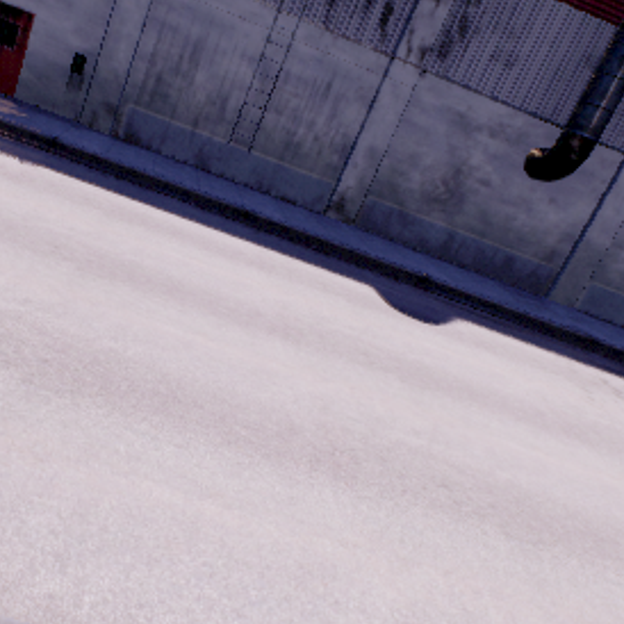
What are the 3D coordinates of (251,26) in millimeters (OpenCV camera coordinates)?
(-1875, -8151, 21329)

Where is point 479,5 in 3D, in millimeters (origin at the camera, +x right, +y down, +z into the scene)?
(4545, -8667, 22328)

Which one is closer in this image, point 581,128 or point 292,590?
point 292,590

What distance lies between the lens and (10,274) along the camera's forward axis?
8.52 metres

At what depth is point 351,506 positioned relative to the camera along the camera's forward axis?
6.81 m

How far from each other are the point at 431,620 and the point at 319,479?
1768 millimetres

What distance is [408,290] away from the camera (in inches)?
727

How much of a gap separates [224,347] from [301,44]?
14899mm

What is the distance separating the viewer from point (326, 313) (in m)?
13.1

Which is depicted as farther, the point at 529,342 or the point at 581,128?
the point at 581,128

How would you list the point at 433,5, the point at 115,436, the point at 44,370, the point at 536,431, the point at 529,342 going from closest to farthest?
the point at 115,436 → the point at 44,370 → the point at 536,431 → the point at 529,342 → the point at 433,5

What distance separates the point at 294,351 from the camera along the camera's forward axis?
1034 centimetres

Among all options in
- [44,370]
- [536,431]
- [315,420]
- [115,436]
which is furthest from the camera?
[536,431]

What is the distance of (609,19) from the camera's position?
23.1 meters

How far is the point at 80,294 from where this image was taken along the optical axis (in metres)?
8.89

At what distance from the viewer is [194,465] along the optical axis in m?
6.24

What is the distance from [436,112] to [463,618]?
1926cm

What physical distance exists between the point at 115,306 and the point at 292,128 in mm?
14599

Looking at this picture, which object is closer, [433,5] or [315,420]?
[315,420]

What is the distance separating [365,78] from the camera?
22.4 m

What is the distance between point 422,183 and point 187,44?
27.2ft

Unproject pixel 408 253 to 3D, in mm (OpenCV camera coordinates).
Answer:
(2697, -1662, 22575)

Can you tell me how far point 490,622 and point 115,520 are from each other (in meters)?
3.14
